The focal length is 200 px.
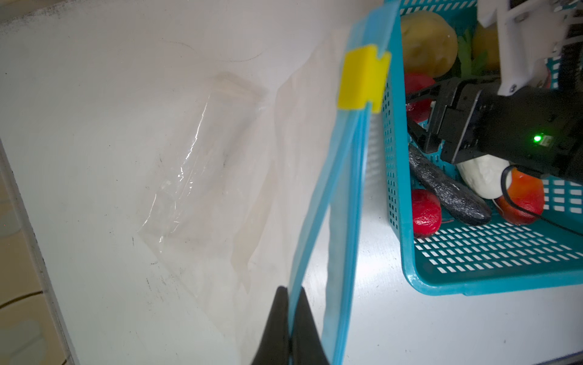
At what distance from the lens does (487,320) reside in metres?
0.33

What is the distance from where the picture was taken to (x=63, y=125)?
30.9 centimetres

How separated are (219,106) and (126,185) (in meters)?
0.18

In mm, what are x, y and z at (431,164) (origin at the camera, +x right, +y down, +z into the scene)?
(199, -24, 287)

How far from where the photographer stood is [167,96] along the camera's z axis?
30.5cm

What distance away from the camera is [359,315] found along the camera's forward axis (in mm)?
328

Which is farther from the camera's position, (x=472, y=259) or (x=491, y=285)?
(x=472, y=259)

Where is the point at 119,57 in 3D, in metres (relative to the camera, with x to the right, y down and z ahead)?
(-0.255, -0.174, 0.302)

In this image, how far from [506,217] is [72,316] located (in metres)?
0.68

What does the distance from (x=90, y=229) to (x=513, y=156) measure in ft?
1.73

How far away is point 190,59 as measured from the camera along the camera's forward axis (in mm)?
301

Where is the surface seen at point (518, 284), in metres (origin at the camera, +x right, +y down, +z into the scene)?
(0.242, 0.101, 0.215)

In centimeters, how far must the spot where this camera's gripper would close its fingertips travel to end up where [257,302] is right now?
26.9

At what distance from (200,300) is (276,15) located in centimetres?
42.4

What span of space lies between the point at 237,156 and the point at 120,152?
0.18 metres

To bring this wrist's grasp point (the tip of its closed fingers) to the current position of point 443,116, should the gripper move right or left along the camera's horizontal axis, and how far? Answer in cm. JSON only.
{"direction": "right", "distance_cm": 14.5}

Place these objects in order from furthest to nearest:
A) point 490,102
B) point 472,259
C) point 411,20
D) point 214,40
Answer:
point 214,40 > point 411,20 > point 472,259 > point 490,102

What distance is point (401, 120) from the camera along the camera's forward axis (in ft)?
0.71

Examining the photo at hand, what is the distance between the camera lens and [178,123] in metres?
0.31

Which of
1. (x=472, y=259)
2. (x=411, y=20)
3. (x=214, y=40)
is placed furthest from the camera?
(x=214, y=40)

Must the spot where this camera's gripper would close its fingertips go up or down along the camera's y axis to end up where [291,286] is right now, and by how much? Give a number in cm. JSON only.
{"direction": "down", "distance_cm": 10.0}

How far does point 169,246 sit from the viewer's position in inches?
12.57

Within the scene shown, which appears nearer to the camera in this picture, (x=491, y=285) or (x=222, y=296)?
(x=491, y=285)

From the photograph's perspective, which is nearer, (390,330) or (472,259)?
(472,259)

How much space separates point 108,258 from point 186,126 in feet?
0.77

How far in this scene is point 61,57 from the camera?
0.995 feet

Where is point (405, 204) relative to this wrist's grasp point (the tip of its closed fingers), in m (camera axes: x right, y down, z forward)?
(0.123, -0.029, 0.123)
